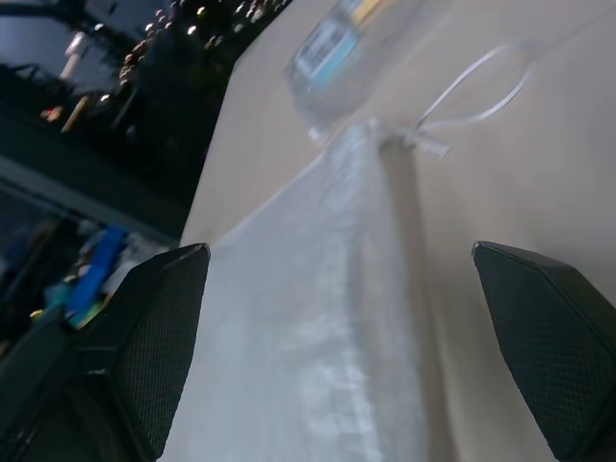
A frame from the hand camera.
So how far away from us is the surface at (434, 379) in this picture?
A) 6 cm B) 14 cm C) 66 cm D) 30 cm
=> B)
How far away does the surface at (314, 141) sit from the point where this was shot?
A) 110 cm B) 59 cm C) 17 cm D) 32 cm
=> D)
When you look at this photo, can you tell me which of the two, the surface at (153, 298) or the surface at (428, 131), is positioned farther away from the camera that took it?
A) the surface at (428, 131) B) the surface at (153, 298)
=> A)
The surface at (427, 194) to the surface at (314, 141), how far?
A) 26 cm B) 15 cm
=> B)
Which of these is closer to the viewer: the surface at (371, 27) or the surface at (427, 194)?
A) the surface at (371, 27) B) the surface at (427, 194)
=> B)
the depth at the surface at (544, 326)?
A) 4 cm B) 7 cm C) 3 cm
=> B)
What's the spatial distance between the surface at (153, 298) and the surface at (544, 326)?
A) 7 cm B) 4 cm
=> A)
